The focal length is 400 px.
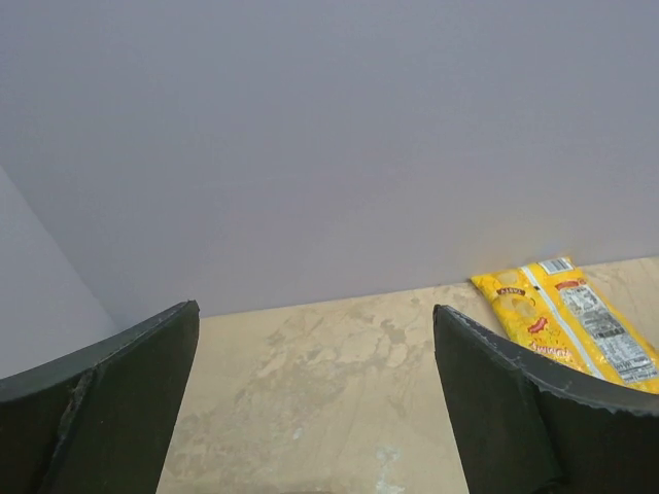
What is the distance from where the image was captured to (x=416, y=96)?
0.445 m

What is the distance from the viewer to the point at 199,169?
0.476 meters

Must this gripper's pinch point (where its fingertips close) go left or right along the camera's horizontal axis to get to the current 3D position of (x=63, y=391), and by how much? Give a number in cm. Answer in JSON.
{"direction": "left", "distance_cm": 4.3}

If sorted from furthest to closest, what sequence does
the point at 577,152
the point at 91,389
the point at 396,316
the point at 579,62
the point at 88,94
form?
1. the point at 396,316
2. the point at 577,152
3. the point at 579,62
4. the point at 88,94
5. the point at 91,389

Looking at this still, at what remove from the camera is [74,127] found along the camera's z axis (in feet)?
1.397

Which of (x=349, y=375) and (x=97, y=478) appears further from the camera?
(x=349, y=375)

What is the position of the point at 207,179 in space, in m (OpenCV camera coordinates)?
(-0.156, -0.086, 0.486)

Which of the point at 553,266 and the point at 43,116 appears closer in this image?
the point at 43,116

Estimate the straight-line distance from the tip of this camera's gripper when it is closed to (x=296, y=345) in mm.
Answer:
468

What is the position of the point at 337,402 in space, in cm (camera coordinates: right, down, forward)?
(0.1, 20.2, 52.9)

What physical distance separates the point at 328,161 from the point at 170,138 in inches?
7.18

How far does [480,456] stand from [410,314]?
530 millimetres

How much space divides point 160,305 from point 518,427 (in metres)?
0.627

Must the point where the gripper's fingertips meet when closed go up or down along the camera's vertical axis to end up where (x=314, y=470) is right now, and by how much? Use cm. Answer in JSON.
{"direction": "down", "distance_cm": 23.6}

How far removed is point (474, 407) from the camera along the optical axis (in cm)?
10.6

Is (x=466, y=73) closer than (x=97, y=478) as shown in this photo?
No

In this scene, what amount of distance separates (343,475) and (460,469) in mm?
136

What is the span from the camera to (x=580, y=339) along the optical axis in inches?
21.17

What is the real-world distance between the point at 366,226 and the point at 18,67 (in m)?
0.417

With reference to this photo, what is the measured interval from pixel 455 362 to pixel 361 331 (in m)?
0.493

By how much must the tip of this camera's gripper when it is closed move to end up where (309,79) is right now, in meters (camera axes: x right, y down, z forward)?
(-0.020, -0.204, 0.272)

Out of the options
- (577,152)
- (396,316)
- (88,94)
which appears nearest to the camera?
(88,94)

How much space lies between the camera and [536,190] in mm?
552

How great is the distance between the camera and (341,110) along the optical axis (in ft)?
1.467

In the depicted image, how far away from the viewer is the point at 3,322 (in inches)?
16.51

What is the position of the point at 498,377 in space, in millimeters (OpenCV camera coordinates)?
(37, 29, 91)

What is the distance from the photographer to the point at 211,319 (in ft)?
2.115
